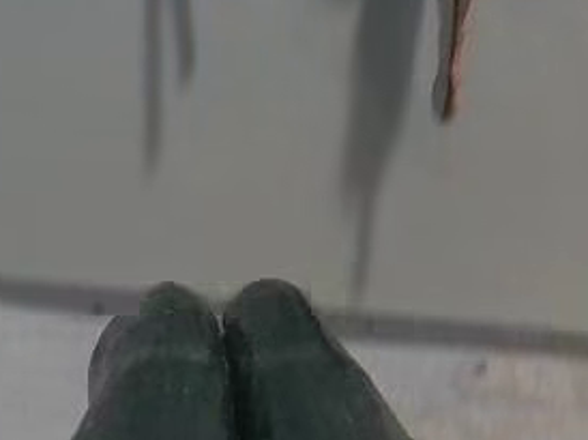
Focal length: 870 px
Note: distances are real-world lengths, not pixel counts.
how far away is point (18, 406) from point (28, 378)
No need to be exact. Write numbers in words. One centimetre.
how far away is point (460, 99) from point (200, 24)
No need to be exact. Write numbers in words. Seven centimetres.
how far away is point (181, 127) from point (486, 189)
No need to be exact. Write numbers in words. Eight centimetres.
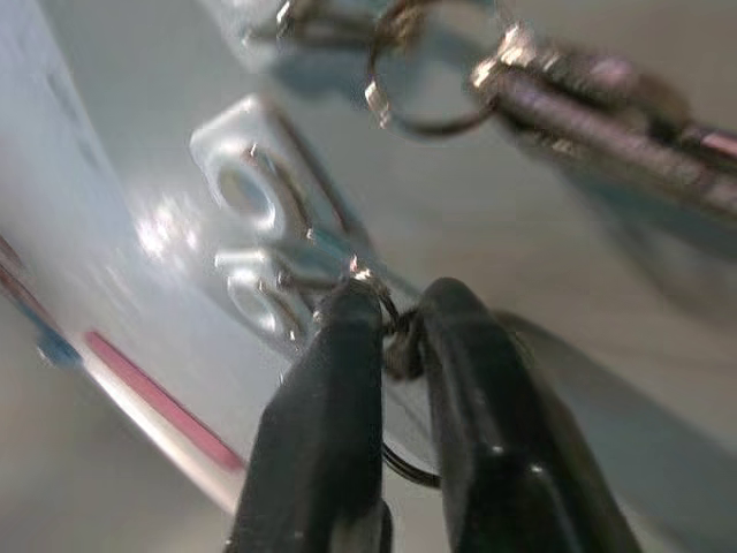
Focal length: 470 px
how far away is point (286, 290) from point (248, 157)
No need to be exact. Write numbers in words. Six centimetres.
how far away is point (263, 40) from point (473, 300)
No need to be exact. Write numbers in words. Six centimetres.
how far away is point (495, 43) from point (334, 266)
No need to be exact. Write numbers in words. Eight centimetres.
